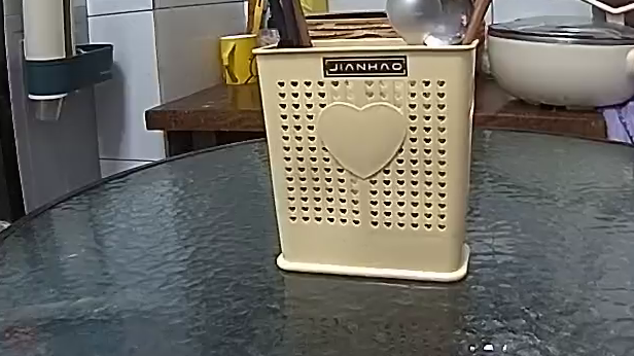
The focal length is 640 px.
1. Let me know whether the cream perforated utensil holder exceeds 4 inches in width.
A. No B. Yes
B.
2. What's the range from the camera to the cream perforated utensil holder?
A. 33.7 inches B. 15.8 inches C. 49.2 inches D. 23.1 inches
B.
